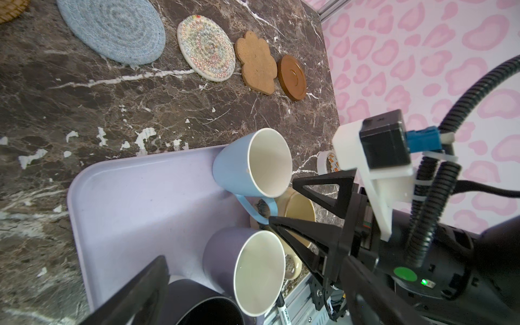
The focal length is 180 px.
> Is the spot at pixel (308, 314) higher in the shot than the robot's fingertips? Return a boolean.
False
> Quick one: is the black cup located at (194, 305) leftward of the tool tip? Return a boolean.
True
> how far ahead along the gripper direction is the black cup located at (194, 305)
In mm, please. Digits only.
24
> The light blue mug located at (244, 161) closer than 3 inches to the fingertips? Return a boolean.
False
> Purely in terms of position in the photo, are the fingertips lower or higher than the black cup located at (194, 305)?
Higher
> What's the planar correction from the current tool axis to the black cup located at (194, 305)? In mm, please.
left 48, then down 79
